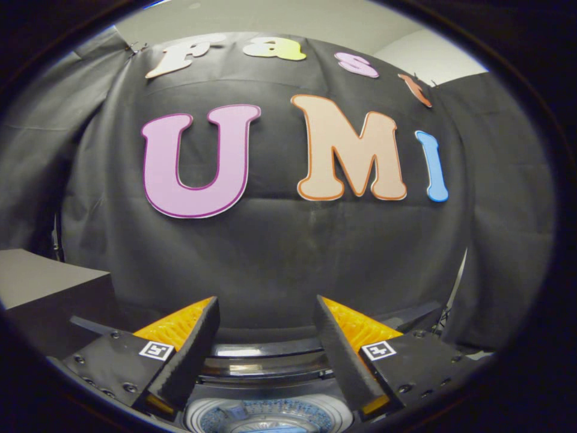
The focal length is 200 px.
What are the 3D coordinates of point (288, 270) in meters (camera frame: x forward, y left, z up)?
(0.395, -0.002, -0.129)

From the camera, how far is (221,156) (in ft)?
1.19

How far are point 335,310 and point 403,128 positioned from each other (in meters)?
0.61

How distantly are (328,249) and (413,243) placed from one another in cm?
26.7

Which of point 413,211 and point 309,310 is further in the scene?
point 413,211

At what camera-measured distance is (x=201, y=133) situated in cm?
35.7

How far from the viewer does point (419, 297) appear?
47.5cm

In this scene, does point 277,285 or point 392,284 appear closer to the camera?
point 277,285

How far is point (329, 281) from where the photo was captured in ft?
1.35

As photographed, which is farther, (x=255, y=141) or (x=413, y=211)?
(x=413, y=211)

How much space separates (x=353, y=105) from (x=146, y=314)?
82.1 centimetres

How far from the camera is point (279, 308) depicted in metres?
0.39

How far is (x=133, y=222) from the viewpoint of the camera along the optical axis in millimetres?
335

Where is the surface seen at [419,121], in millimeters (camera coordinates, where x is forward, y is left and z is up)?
(505, -476, 394)

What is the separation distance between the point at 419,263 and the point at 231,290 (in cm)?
51.7

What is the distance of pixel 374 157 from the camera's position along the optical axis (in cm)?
42.4

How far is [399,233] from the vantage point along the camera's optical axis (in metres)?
0.45

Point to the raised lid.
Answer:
(268, 352)
